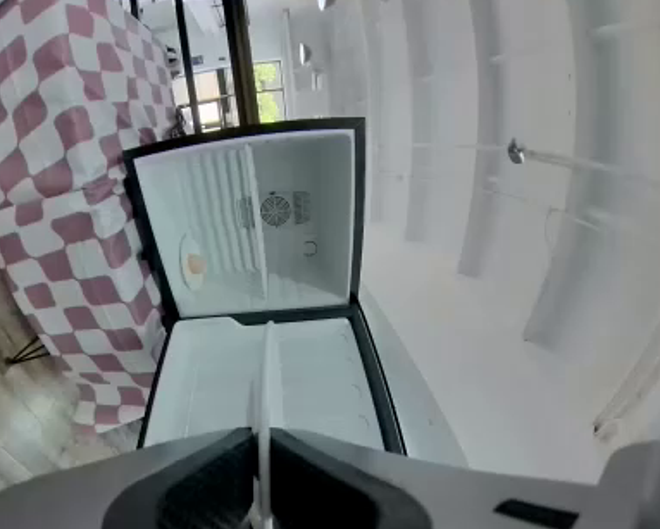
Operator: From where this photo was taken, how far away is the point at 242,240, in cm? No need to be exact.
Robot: Along the camera's viewing axis, the point at 242,240 is 71cm out.
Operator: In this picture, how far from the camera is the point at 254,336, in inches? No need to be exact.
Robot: From the viewpoint of this photo, the point at 254,336 is 20in away.
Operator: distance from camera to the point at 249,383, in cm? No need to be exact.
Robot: The point at 249,383 has a depth from the camera of 42cm.
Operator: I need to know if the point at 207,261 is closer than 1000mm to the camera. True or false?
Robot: True
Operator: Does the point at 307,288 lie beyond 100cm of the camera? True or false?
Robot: False
